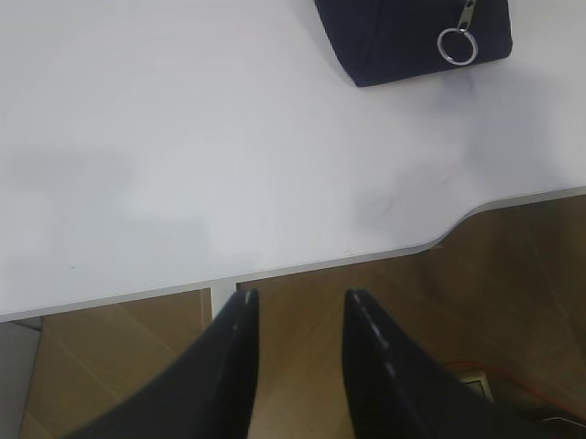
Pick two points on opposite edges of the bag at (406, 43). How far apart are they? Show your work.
True size ≈ 14.9 cm
Edges: (331, 43), (512, 43)
Size in pixels = 512 - 331 = 181 px
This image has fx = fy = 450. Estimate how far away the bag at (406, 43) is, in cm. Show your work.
Distance = focal length × true size / size in pixels = 450 × 14.9 / 181 = 37.0 cm
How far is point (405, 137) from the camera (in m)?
0.369
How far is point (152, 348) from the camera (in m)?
1.075
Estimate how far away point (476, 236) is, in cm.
113.7
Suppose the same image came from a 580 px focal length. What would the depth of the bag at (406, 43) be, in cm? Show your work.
Distance = focal length × true size / size in pixels = 580 × 14.9 / 181 = 47.7 cm
